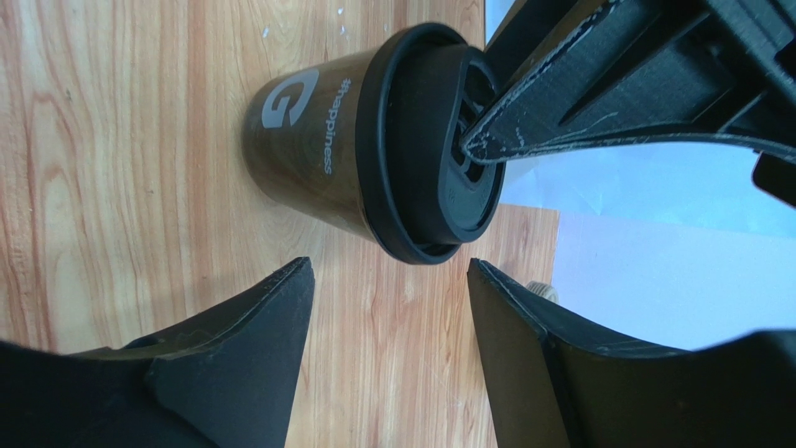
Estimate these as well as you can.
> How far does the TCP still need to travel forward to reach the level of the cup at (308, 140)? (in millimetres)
39 millimetres.
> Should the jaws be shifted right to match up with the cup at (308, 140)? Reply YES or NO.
NO.
